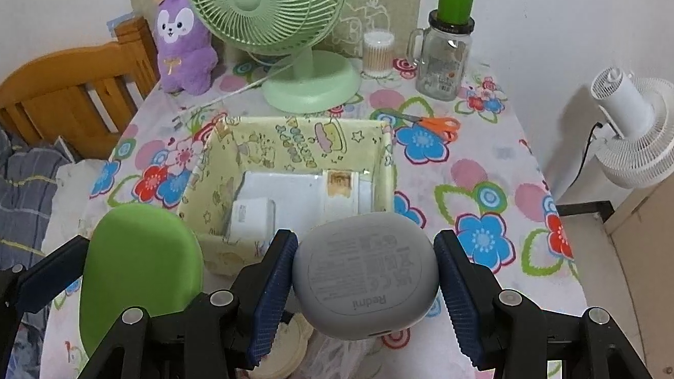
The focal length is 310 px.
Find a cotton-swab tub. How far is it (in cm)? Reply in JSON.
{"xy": [378, 54], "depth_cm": 52.5}
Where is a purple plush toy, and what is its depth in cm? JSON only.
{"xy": [182, 44], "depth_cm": 46.3}
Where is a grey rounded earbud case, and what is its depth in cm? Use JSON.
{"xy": [366, 278], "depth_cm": 9.9}
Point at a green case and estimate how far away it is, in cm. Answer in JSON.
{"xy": [139, 268], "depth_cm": 10.6}
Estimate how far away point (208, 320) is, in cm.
6.6
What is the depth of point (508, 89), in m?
0.685
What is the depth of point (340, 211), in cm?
33.9
